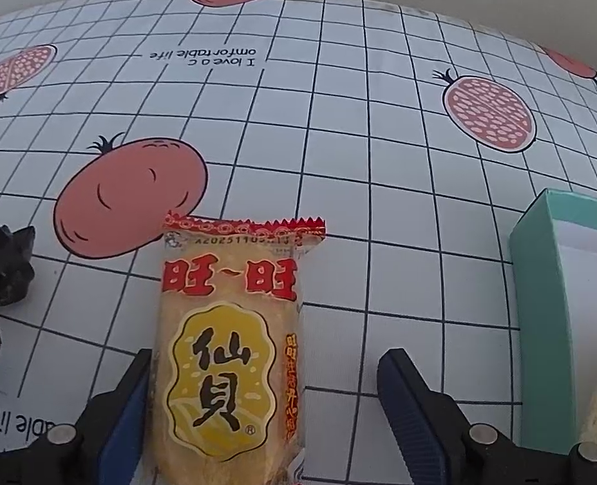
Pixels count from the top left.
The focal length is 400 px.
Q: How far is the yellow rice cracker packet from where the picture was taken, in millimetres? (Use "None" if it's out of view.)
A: It's roughly 97 millimetres from the lens.
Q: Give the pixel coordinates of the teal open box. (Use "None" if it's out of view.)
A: (537, 235)
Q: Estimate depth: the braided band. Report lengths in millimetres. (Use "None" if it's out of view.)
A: None
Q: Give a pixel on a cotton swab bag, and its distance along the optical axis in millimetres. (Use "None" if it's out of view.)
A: None
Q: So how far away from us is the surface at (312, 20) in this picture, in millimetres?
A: Estimated at 244 millimetres.
